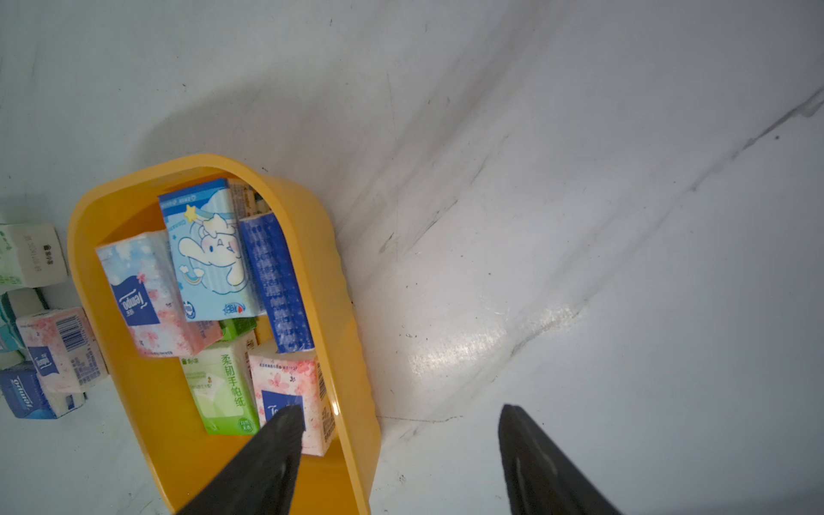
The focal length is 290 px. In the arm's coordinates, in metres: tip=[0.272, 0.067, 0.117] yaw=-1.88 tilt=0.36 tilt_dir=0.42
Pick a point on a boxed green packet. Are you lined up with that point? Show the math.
Boxed green packet: pixel (219, 376)
Where the gripper would land: (440, 306)
Error right in the picture ≈ -0.159 m
Error up in the picture ≈ -0.056 m
Picture right, in the arm's axes = (cos(yaw), sin(yaw)) = (cos(-1.88), sin(-1.88)) = (-0.304, -0.953)
Picture up, in the arm's axes = (-sin(yaw), cos(yaw)) = (0.953, -0.304)
Move = error right × picture right + error up × picture up = -0.159 × (-0.304, -0.953) + (-0.056) × (0.953, -0.304) = (-0.005, 0.169) m
New position = tip + move = (0.272, 0.067) + (-0.005, 0.169) = (0.267, 0.236) m
Distance to move = √((-0.005)² + 0.169²) = 0.169 m
Lined up (within 0.02 m)? 0.169 ≥ 0.02, so no
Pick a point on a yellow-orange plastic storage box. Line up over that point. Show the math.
Yellow-orange plastic storage box: pixel (118, 210)
Where the gripper would land: (440, 306)
Error right in the picture ≈ -0.189 m
Error up in the picture ≈ 0.058 m
Picture right, in the arm's axes = (cos(yaw), sin(yaw)) = (cos(-1.88), sin(-1.88)) = (-0.304, -0.953)
Picture up, in the arm's axes = (-sin(yaw), cos(yaw)) = (0.953, -0.304)
Move = error right × picture right + error up × picture up = -0.189 × (-0.304, -0.953) + 0.058 × (0.953, -0.304) = (0.113, 0.162) m
New position = tip + move = (0.272, 0.067) + (0.113, 0.162) = (0.385, 0.229) m
Distance to move = √(0.113² + 0.162²) = 0.198 m
Lined up before moving (within 0.02 m)? 0.198 ≥ 0.02, so no
